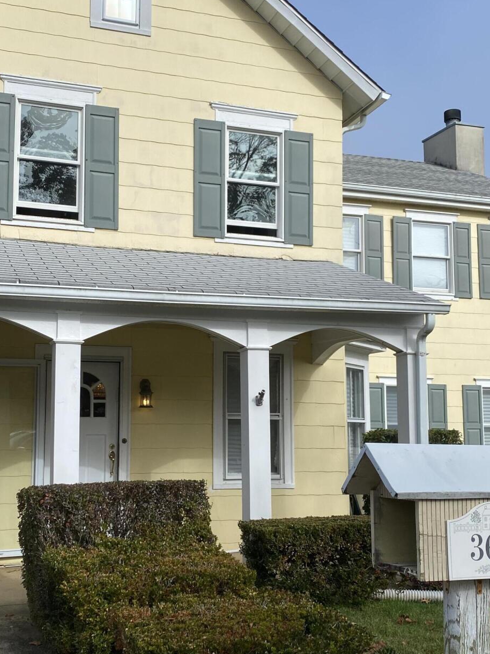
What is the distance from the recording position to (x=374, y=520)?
3.16 meters

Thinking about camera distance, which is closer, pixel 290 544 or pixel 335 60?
pixel 290 544

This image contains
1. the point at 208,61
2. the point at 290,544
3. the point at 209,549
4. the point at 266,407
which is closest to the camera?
the point at 209,549

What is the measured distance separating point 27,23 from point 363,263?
7149 mm

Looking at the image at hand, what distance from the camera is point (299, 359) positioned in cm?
1077

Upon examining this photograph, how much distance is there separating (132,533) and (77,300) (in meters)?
2.46

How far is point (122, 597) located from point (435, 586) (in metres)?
4.14

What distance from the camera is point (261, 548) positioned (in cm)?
731

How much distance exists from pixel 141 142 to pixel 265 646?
7586 millimetres

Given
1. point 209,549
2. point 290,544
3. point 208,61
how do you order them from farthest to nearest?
point 208,61 > point 290,544 > point 209,549

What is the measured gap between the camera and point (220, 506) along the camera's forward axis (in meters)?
10.2

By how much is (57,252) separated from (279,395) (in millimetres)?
3442

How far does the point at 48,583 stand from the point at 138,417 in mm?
4352

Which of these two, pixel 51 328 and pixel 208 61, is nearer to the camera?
pixel 51 328

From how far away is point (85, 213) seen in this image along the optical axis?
978cm

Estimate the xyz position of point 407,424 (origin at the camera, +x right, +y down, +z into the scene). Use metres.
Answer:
(1.85, 1.12, 9.43)

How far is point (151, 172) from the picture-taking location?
10186 mm

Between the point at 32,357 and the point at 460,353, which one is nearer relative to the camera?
the point at 32,357

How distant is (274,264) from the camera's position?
33.8 ft

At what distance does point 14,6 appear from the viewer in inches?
383

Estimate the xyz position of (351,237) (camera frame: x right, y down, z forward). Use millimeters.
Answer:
(1887, -1588, 14703)

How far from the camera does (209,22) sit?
1066 cm

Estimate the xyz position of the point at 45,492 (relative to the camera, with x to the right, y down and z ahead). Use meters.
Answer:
(-1.61, 1.34, 6.51)
